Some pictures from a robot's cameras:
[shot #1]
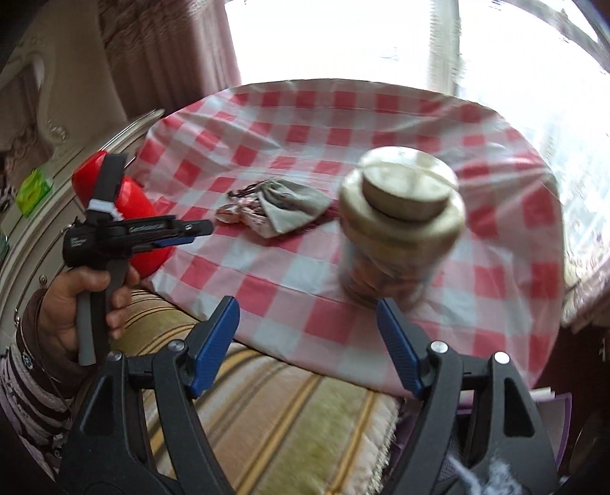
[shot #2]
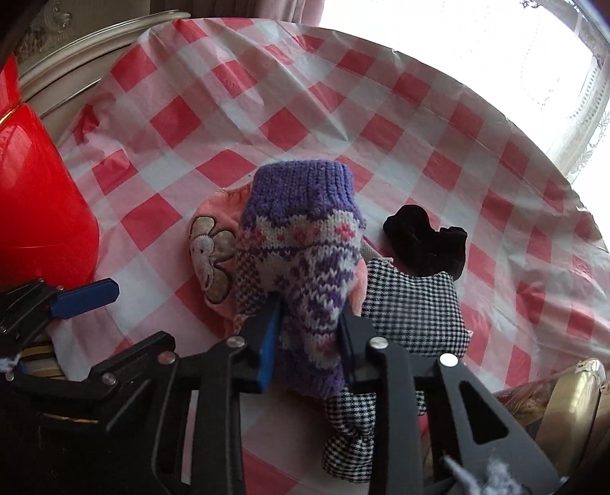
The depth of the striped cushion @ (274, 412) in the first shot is 7 in.
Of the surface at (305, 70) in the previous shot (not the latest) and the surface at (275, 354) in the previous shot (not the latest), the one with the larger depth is the surface at (305, 70) in the previous shot (not the latest).
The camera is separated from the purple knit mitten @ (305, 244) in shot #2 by 4 in.
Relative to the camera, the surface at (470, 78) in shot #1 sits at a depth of 17 in.
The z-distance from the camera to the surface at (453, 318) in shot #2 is 5 in.
